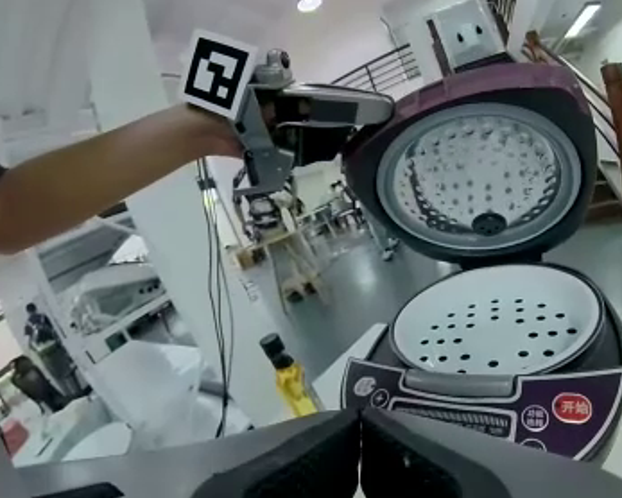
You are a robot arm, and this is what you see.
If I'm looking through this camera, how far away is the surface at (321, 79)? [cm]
638.7
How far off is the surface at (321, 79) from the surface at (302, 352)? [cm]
674.8
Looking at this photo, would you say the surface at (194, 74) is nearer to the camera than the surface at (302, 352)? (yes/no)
Yes
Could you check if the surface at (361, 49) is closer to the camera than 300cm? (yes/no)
No
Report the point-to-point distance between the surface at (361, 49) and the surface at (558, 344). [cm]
740.2
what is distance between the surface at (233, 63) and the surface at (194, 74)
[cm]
3.8
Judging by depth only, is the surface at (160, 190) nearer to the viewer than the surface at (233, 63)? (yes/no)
No
